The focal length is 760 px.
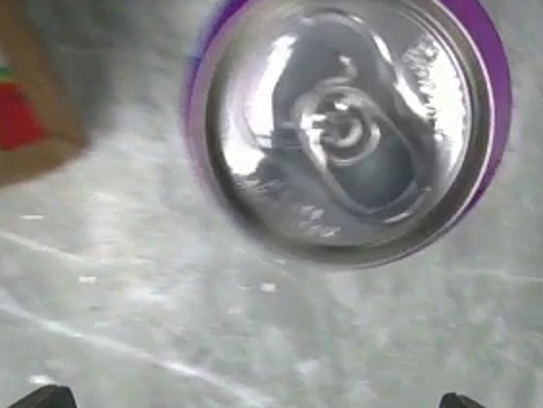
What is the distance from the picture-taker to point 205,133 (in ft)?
0.478

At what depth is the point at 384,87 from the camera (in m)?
0.136

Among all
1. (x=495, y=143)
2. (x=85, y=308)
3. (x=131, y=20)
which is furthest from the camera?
(x=85, y=308)

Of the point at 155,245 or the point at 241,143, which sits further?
the point at 155,245

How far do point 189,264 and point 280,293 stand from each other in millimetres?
35

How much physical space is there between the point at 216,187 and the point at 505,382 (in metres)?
0.168

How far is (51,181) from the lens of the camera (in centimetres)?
27.4

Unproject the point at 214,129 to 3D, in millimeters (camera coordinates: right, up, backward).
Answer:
(-11, 13, -144)

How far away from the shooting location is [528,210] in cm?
25.4

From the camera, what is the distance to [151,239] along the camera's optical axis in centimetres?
27.4

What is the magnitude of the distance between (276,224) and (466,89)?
0.043m

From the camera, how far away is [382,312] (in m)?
0.269

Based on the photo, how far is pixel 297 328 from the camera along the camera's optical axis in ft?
0.903

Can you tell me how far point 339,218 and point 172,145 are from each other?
0.424ft

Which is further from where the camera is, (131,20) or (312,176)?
(131,20)

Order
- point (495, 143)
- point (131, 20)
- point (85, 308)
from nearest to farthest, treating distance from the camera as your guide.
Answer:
point (495, 143) → point (131, 20) → point (85, 308)

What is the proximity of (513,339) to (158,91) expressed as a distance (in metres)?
0.151

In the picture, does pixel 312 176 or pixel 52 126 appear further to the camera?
pixel 52 126

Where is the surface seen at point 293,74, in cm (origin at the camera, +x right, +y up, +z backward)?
(0.4, 2.3, -13.8)

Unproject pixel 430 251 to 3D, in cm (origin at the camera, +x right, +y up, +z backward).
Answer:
(5.5, -1.7, -26.2)

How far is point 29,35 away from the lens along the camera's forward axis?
0.261m

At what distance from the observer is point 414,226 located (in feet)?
0.479

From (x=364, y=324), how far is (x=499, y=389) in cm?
5.6
